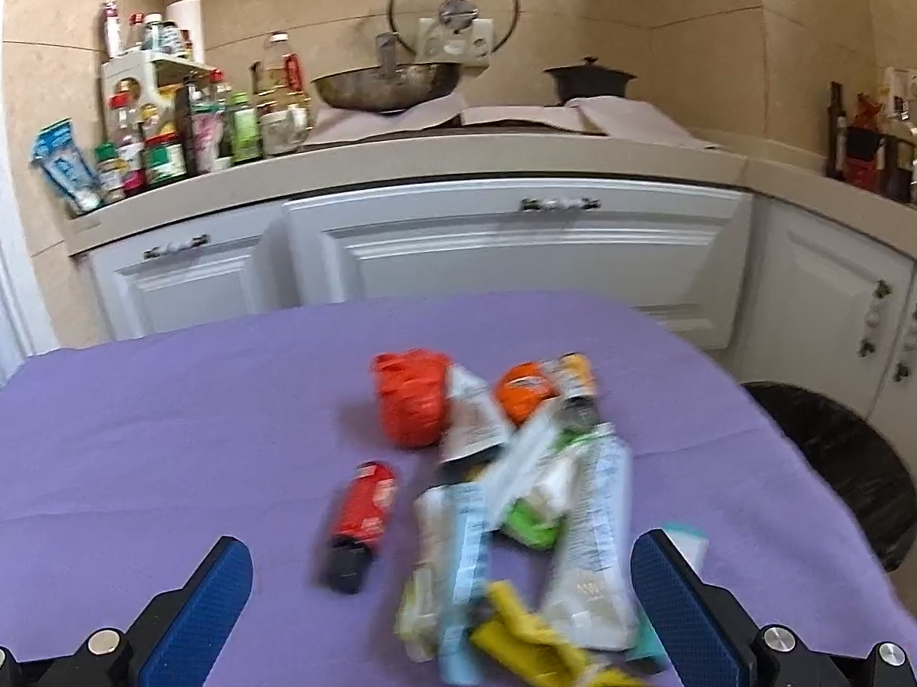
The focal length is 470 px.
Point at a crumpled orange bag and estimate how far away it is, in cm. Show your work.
Position in the image: (411, 394)
Endpoints: (377, 404), (447, 395)
Span in the image = √((447 − 377)² + (404 − 395)²) = 71 px
Actual span ≈ 4.2 cm
Depth = focal length × actual span / span in the image = 470 × 4.2 / 71 = 27.8 cm
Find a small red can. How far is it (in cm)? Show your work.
Position in the image: (361, 525)
Endpoints: (333, 519), (383, 534)
Span in the image = √((383 − 333)² + (534 − 519)²) = 52 px
Actual span ≈ 2.5 cm
Depth = focal length × actual span / span in the image = 470 × 2.5 / 52 = 22.6 cm
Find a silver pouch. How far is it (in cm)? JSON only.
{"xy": [591, 547], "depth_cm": 18.7}
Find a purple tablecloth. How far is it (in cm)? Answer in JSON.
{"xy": [128, 448], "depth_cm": 29.9}
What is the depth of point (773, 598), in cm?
16.7
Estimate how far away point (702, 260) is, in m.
0.684
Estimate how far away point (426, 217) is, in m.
0.615
